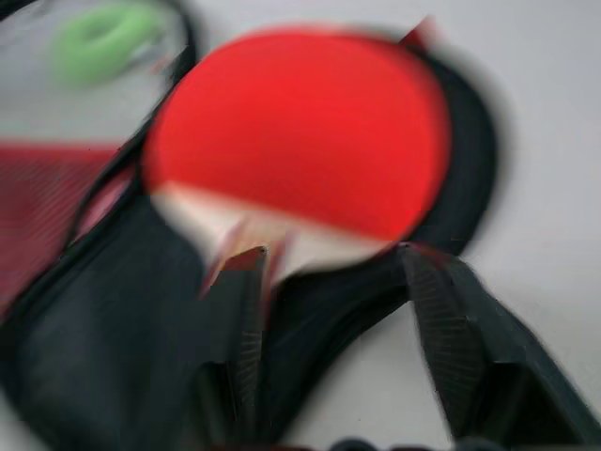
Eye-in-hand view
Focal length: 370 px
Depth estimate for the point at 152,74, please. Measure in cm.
around 24.3 cm

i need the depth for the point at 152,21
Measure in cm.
around 25.7 cm

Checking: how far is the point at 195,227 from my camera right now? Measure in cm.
around 17.3 cm

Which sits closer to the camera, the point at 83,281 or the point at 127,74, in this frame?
the point at 83,281

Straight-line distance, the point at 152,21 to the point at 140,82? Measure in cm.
around 5.2 cm

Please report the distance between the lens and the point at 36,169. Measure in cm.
around 20.1 cm

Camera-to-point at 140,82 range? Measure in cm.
around 24.1 cm

